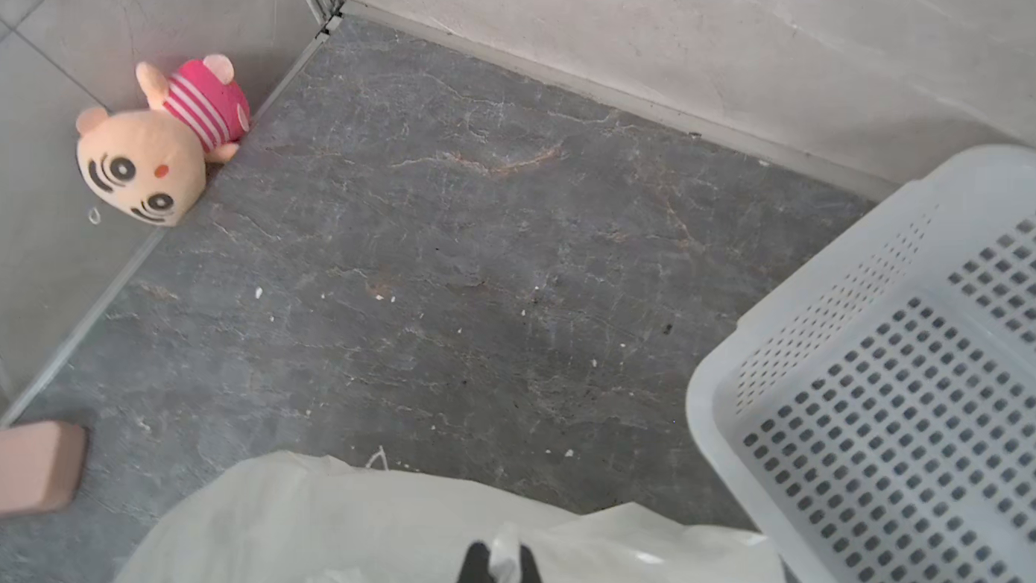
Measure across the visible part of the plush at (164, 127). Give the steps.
Real span ~ 18.7 cm
Edge pixels: (101, 199), (227, 57)
Apparent span = sqrt((227 - 101)**2 + (199 - 57)**2) = 190 px
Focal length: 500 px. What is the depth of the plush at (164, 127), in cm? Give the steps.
Depth = focal length * real span / apparent span = 500 * 18.7 / 190 = 49.2 cm
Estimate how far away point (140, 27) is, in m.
0.516
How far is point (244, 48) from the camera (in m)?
0.612
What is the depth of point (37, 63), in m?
0.462
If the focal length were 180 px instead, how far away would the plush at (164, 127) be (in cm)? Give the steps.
Depth = focal length * real span / apparent span = 180 * 18.7 / 190 = 17.7 cm
